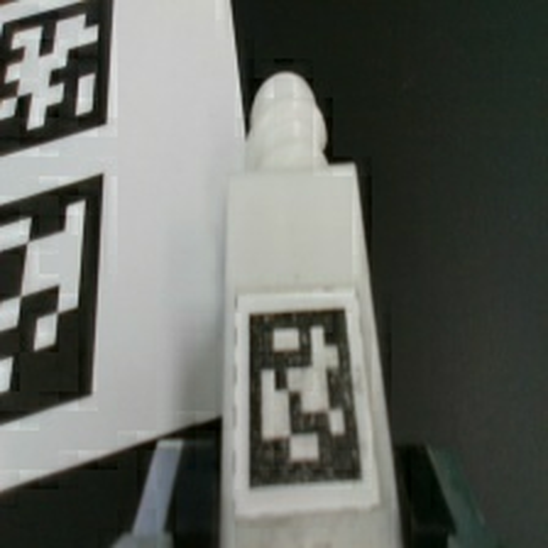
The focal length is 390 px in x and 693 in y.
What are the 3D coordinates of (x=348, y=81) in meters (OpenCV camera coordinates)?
(0.027, -0.040, 0.146)

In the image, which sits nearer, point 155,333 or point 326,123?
point 155,333

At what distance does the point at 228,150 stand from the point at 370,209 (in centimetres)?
5.1

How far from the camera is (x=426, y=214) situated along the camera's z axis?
0.404 feet

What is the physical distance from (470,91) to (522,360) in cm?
6.1

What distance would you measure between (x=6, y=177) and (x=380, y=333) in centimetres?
13.3

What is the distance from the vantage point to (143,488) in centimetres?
9.9

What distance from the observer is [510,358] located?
106 millimetres

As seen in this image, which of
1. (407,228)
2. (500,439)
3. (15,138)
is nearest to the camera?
(500,439)

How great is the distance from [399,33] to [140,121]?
0.336ft

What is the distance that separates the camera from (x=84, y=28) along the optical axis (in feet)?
0.544

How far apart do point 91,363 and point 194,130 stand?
58 millimetres

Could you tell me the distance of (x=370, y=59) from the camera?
0.149 metres

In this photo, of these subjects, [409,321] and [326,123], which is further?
[326,123]

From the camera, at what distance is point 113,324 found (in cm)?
11.6

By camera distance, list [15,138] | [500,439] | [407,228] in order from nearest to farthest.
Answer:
[500,439] → [407,228] → [15,138]

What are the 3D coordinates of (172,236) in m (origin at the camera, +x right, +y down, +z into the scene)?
(-0.034, -0.006, 0.126)

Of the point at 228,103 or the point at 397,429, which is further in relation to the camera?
the point at 228,103

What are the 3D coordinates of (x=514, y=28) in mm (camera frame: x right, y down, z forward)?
(93, -53, 151)

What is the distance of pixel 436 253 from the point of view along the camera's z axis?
118 millimetres

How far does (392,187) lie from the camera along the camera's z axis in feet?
0.419

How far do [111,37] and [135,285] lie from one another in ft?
0.248

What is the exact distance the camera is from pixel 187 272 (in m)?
0.121
